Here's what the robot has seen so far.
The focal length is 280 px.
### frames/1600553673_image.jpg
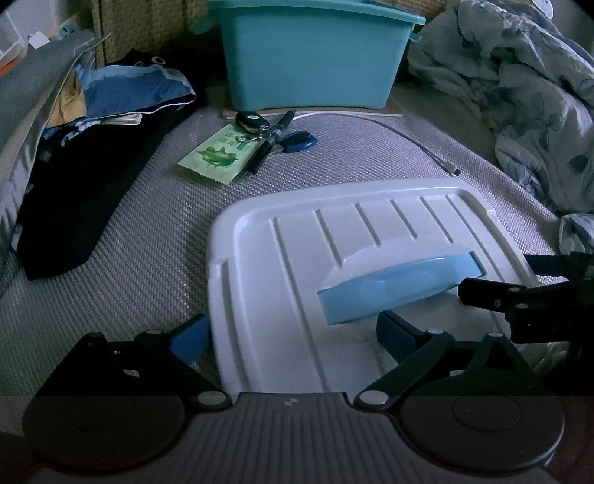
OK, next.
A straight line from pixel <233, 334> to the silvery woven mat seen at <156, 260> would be 0.088m long.
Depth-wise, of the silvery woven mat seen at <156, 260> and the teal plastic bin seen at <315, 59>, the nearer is the silvery woven mat.
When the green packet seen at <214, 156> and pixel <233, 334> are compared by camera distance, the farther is the green packet seen at <214, 156>.
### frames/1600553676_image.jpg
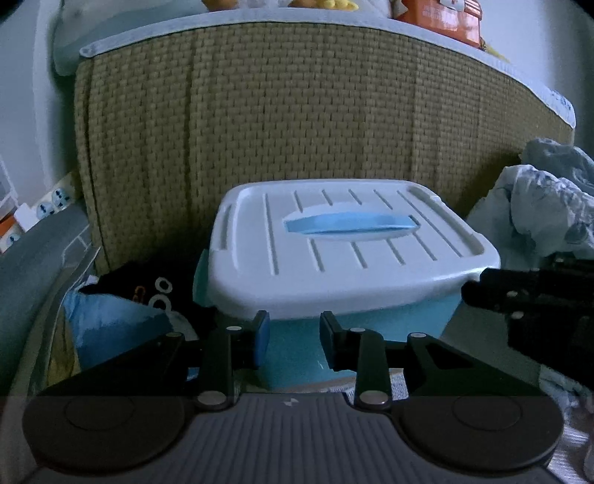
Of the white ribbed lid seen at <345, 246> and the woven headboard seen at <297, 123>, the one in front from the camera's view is the white ribbed lid.
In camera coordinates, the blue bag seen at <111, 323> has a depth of 0.252m.
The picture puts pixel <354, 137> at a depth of 0.375m.
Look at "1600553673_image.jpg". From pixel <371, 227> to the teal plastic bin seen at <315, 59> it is 0.217m.
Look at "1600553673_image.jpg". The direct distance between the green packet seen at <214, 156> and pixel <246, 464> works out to 0.247m.
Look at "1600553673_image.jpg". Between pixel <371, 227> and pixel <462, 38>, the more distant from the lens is pixel <462, 38>.
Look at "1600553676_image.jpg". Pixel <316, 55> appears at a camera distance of 0.318m.
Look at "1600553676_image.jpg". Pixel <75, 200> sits 0.380m from the camera.
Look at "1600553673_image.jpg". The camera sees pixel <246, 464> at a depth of 0.039m.
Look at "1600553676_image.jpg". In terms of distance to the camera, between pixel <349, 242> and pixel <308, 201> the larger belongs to pixel <308, 201>.
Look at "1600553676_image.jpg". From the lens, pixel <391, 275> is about 0.187m away.
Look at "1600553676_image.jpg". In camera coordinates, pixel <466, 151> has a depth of 0.403m.
